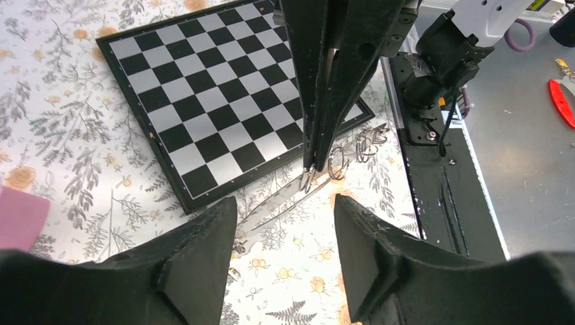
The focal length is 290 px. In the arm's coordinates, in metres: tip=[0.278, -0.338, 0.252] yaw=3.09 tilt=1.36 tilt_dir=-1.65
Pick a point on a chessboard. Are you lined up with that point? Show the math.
Chessboard: at (200, 64)
Spot straight below the gripper: (259, 269)
Error right in the image ≈ -0.107 m
Error up in the image ≈ 0.294 m
Image right, in the arm's axes = (cos(yaw), sin(yaw)) = (cos(3.09), sin(3.09)) = (-0.999, 0.052)
Image up, in the arm's axes = (-sin(yaw), cos(yaw)) = (-0.052, -0.999)
Move = error right · image right + error up · image up = -0.107 · (-0.999, 0.052) + 0.294 · (-0.052, -0.999) = (0.092, -0.299) m
Target = tip + move = (0.278, -0.338) + (0.092, -0.299) = (0.370, -0.637) m
Length of the move = √(0.092² + (-0.299)²) = 0.313 m
Lined up (within 0.02 m)? 0.313 ≥ 0.02, so no
